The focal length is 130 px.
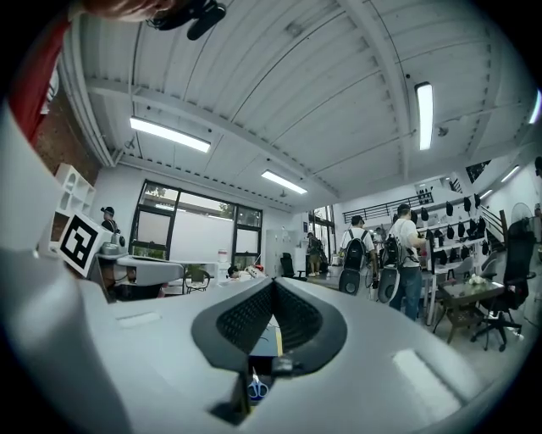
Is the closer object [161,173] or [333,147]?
[333,147]

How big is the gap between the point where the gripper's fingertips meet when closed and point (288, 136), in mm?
2086

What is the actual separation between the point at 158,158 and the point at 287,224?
4.276 m

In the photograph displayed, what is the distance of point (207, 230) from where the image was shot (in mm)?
3103

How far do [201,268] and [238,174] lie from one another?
2480 millimetres

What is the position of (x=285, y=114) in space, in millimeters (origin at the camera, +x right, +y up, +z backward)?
(172, 1290, -1400)

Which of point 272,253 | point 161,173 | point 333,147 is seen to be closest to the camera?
point 333,147

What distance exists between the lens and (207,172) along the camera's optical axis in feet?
8.890

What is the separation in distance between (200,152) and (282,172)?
1.711m

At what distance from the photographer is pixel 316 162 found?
230.3 cm

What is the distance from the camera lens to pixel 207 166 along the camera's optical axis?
2488 millimetres

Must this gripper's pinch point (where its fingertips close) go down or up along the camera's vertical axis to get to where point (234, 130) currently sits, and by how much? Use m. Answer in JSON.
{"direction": "up", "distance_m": 1.193}

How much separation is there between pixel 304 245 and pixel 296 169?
3258 millimetres

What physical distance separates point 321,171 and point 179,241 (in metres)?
3.593

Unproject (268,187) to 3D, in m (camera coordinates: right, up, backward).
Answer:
(-0.123, 0.733, -3.444)

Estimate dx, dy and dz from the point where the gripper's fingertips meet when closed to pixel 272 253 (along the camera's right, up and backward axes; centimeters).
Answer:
(0.0, -102.0, -334.6)

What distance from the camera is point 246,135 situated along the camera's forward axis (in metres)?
1.648

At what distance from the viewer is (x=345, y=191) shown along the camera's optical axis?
3.328 meters

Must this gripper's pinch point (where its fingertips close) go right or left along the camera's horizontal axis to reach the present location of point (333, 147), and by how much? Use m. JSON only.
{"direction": "right", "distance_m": 1.034}

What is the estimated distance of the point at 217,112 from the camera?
4.369ft

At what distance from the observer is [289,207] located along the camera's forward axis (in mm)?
4726

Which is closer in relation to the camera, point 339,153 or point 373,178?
point 339,153

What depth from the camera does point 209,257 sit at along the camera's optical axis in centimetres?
300.6

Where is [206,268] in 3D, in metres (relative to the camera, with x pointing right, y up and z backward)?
(-1.679, -1.365, -2.876)

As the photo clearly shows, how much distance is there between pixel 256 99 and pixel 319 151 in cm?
132.3

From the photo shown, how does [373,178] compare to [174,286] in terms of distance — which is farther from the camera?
[373,178]

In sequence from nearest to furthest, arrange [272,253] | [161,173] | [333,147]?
[333,147], [161,173], [272,253]
